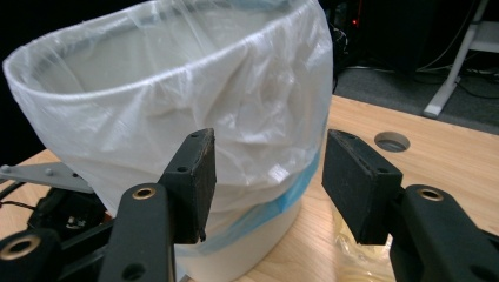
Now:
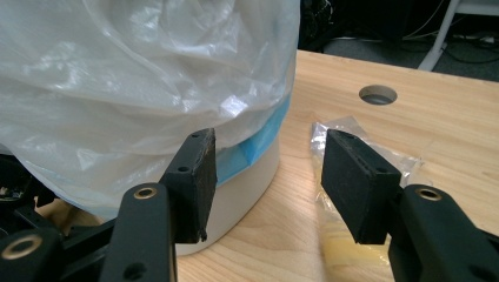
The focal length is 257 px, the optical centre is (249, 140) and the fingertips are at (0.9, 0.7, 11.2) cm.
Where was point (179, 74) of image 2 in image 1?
[244, 157]
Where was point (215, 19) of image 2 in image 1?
[271, 112]
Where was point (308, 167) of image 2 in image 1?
[327, 208]
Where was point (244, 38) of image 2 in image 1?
[288, 120]
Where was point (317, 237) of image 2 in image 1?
[335, 277]
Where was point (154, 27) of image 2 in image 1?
[232, 127]
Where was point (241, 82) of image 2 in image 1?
[284, 154]
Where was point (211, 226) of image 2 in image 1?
[240, 259]
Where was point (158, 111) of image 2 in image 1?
[230, 186]
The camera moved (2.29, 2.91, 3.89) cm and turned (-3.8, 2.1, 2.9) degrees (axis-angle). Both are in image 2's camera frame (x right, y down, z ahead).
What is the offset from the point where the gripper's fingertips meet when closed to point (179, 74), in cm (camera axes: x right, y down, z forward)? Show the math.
Match in image 1: (244, 157)
Lens distortion: small
With the camera's turn undone = (244, 157) rotated by (3.8, -2.1, -2.9) degrees = (235, 140)
Shift in y = 140 - 74 = 66 px
Pixels from centre = 140 - 140 = 0 px
Depth = (focal length × move down - pixels from centre × move ahead) / shift = (257 × 2.91 - 0 × 3.89) / 66 = (747.87 - 0) / 66 = 747.87 / 66 = 11.3 cm
Right of the camera = (x - centre x) × depth / focal length = (179 - 249) × 11.3 / 257 = -3.1 cm
Down from the camera = (y - centre y) × depth / focal length = (74 - 140) × 11.3 / 257 = -2.9 cm
Offset = (right, down, depth) - fingertips = (-3.1, -2.9, 11.3) - (0.9, 0.7, 11.2) = (-4.0, -3.6, 0.1) cm
Between the fingers? no
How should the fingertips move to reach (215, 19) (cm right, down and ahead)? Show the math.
Match in image 1: (271, 112)
Lens distortion: small
With the camera's turn undone = (271, 112) rotated by (3.8, -2.1, -2.9) degrees = (260, 94)
Shift in y = 94 - 19 = 75 px
Pixels from centre = 94 - 140 = -46 px
Depth = (focal length × move down - pixels from centre × move ahead) / shift = (257 × 2.91 - (-46) × 3.89) / 75 = (747.87 - (-178.94)) / 75 = 926.81 / 75 = 12.4 cm
Right of the camera = (x - centre x) × depth / focal length = (215 - 249) × 12.4 / 257 = -1.6 cm
Down from the camera = (y - centre y) × depth / focal length = (19 - 140) × 12.4 / 257 = -5.8 cm
Offset = (right, down, depth) - fingertips = (-1.6, -5.8, 12.4) - (0.9, 0.7, 11.2) = (-2.5, -6.5, 1.2) cm
Between the fingers? no
